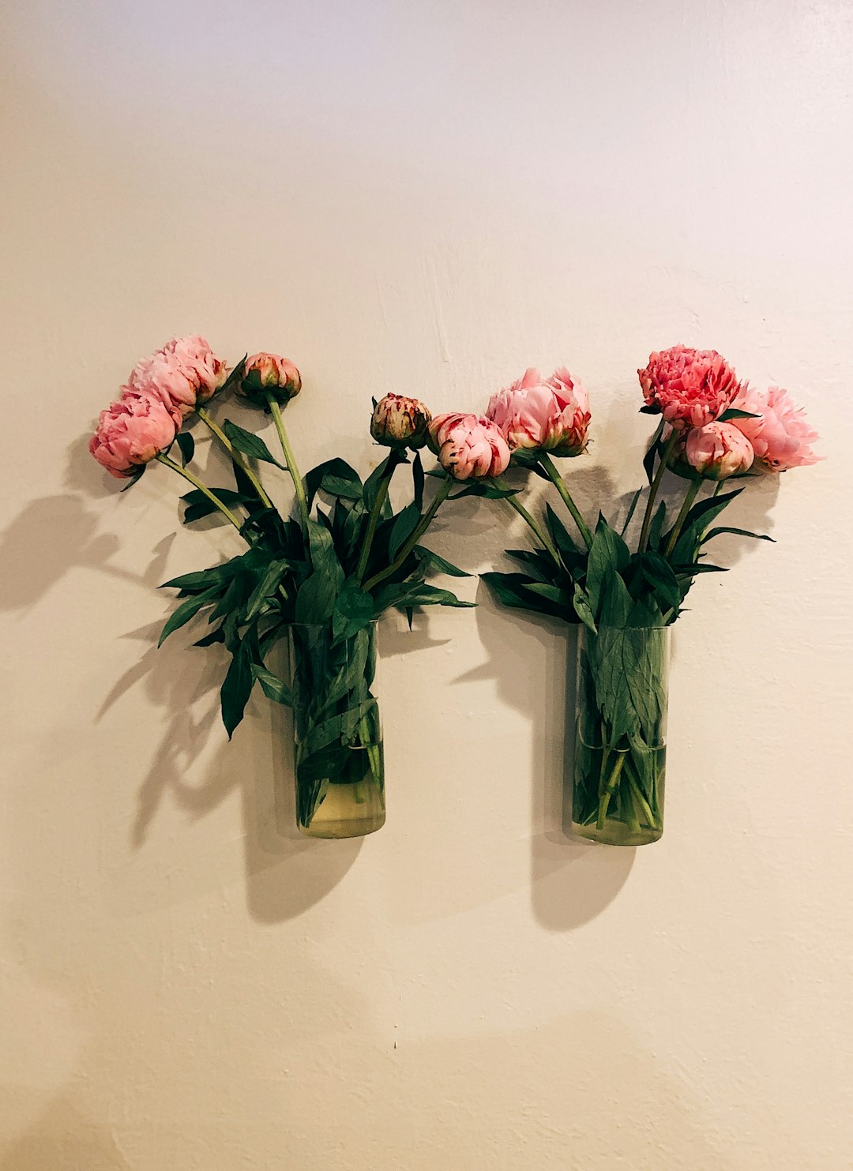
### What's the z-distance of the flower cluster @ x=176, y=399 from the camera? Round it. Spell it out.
Ninety-five centimetres

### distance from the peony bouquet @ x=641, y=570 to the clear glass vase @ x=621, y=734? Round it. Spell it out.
Fifteen centimetres

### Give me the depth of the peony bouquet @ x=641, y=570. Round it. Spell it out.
Ninety-five centimetres

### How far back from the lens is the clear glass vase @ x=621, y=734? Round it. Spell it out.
Ninety-five centimetres

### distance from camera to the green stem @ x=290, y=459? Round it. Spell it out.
Ninety-nine centimetres

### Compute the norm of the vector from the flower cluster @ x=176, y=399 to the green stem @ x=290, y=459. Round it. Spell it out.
Twelve centimetres

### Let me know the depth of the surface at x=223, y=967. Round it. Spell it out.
One hundred two centimetres

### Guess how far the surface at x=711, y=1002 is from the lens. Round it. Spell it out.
One hundred three centimetres

